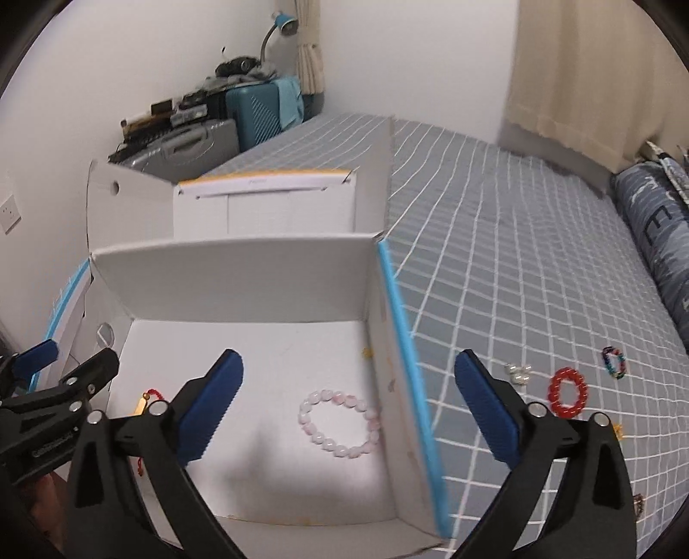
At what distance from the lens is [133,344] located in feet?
0.816

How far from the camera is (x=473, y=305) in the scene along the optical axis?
33.9 cm

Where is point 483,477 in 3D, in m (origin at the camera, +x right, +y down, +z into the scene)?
(0.125, 0.187, 0.176)

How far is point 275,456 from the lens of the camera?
7.55 inches

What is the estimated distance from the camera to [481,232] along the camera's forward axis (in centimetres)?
49.6

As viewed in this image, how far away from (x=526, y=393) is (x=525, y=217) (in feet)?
1.706

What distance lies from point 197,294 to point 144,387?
13.3cm

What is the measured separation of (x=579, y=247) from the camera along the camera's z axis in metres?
0.508

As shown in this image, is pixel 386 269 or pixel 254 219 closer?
pixel 386 269

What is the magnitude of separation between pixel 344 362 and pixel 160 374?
214 millimetres

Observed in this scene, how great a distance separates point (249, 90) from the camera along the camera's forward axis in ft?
2.383

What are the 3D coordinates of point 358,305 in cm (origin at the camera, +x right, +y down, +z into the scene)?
(0.7, 2.7, 28.6)

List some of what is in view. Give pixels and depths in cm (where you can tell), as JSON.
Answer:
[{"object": "red bead bracelet", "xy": [568, 391]}, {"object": "grey checked bedsheet", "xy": [516, 257], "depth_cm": 44.2}]

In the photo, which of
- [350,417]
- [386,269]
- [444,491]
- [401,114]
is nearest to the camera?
[444,491]

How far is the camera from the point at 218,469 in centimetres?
17.3

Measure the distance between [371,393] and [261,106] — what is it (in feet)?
3.365

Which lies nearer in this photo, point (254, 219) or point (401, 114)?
point (254, 219)

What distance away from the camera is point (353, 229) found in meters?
0.443
